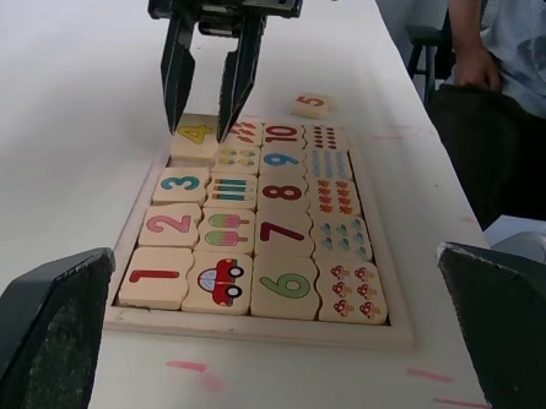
- i need the depth for the surface at <366, 212>
- 26.4 centimeters
- What is the distance between the camera and the surface at <27, 381>?
- 5.9 centimeters
- Find the distance between the surface at <158, 257> and the camera.
- 21.8 centimeters
- Now find how far the surface at <534, 112> is from the surface at <195, 227>.
- 88.8 centimeters
- Estimate depth: the surface at <195, 227>.
- 24.0 centimeters
- Tell me the distance from the viewpoint to the surface at <534, 112>.
- 93.5 centimeters
